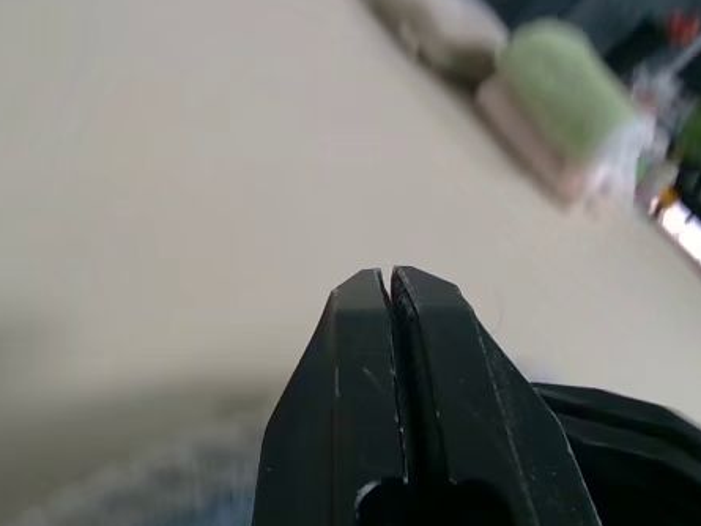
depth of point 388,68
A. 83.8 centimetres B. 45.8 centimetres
B.
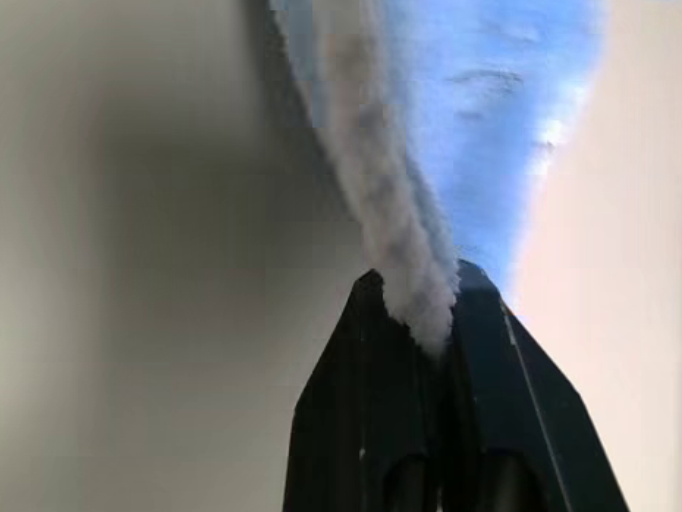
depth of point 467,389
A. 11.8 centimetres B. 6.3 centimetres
B.
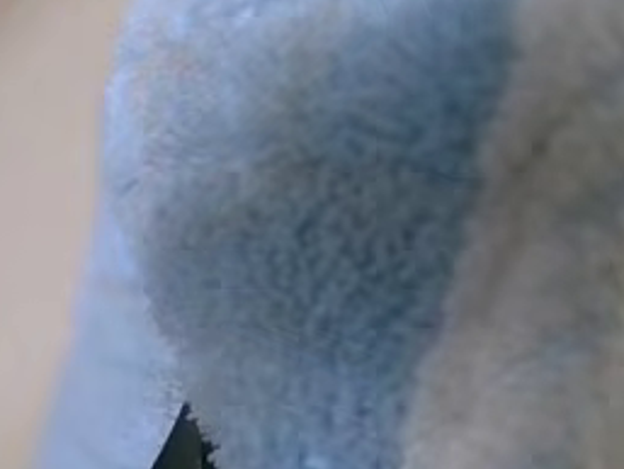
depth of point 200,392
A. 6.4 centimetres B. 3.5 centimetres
A.
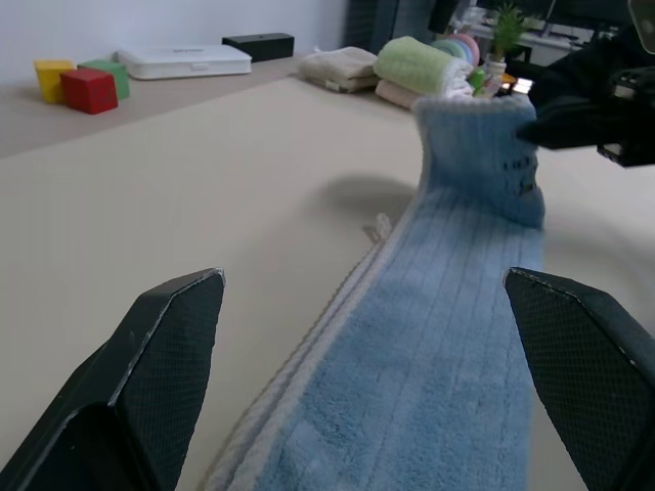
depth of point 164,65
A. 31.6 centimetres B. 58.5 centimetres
B.
